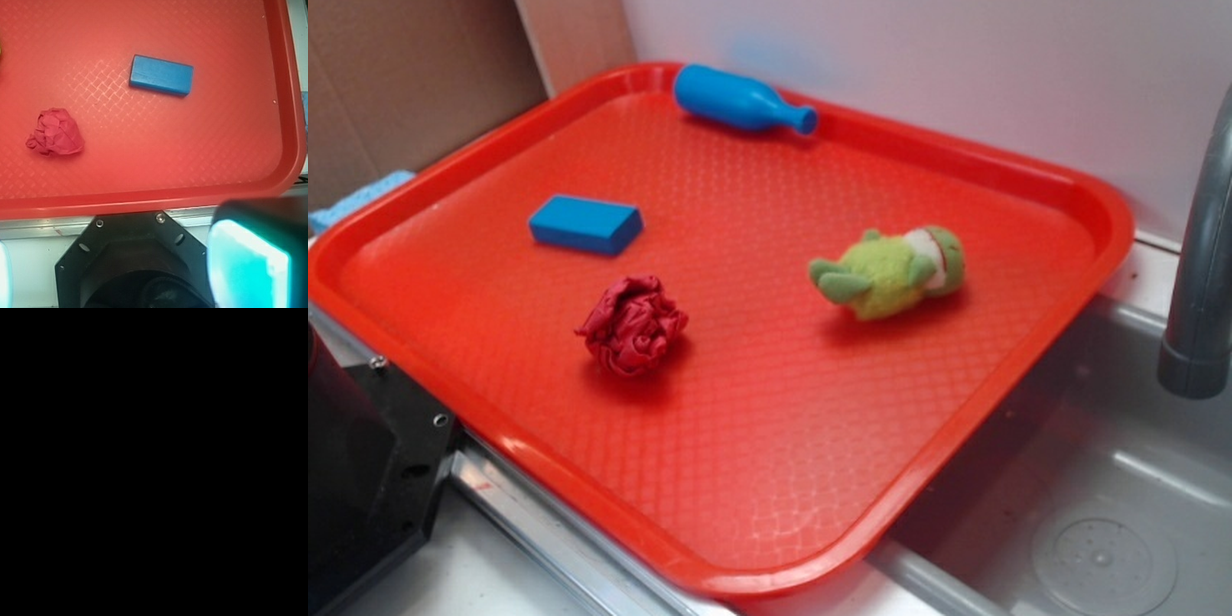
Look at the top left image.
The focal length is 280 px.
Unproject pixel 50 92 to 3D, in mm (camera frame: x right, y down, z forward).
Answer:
(-104, -63, 267)

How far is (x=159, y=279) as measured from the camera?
0.195m

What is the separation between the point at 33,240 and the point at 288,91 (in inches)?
11.80

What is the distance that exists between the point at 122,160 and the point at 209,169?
0.088 meters

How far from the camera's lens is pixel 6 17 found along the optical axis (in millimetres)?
261

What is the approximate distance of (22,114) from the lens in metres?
0.261

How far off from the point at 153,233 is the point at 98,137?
0.346ft

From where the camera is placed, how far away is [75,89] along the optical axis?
10.65 inches

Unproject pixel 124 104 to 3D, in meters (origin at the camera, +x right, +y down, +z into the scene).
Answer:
(-0.030, -0.050, 0.278)

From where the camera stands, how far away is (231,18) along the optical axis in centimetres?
29.8

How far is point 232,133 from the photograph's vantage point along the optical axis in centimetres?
29.2

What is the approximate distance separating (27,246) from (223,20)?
1.025ft

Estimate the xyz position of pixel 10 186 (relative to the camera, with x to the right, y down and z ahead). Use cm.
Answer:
(-14.1, 3.3, 25.7)

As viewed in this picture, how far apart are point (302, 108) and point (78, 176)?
0.234 m

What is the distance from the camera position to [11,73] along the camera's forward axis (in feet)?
0.855

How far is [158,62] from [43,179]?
0.162 meters

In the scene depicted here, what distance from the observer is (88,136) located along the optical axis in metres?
0.270

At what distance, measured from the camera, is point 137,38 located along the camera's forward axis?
28.3cm
